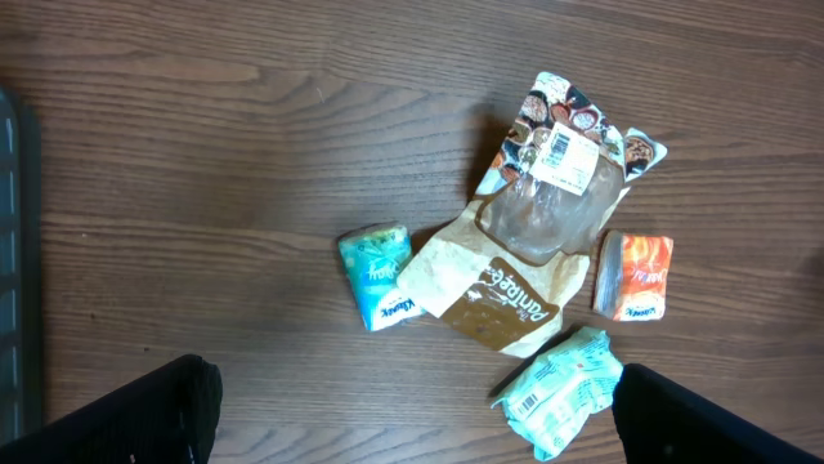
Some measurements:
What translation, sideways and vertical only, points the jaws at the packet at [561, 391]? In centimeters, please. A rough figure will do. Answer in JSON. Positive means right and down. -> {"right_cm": 13, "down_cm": 21}
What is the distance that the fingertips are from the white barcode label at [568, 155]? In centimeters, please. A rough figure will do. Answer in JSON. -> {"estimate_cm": 24}
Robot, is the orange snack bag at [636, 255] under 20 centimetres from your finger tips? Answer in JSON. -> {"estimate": false}
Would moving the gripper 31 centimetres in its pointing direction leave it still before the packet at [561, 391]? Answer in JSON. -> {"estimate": false}
